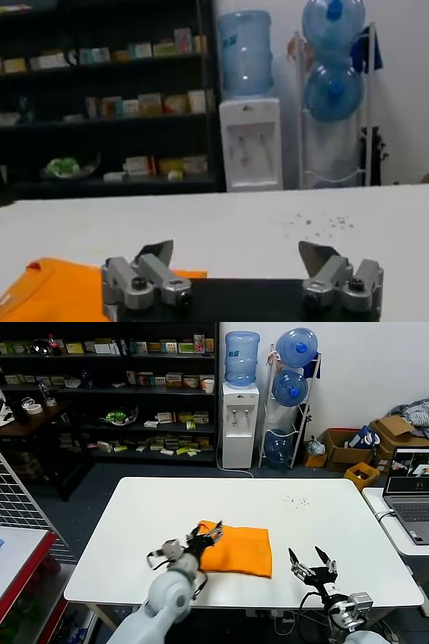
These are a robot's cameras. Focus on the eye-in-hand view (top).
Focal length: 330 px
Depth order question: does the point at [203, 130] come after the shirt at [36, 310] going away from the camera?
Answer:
yes
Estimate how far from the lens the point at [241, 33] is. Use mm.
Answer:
1591 mm, roughly.
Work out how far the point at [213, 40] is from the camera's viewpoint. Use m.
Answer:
Its depth is about 1.904 m.
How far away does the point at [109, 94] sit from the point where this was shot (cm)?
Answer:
About 214.0 cm.
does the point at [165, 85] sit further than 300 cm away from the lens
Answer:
no
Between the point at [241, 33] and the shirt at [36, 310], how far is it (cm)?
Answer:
Roughly 146.3 cm.
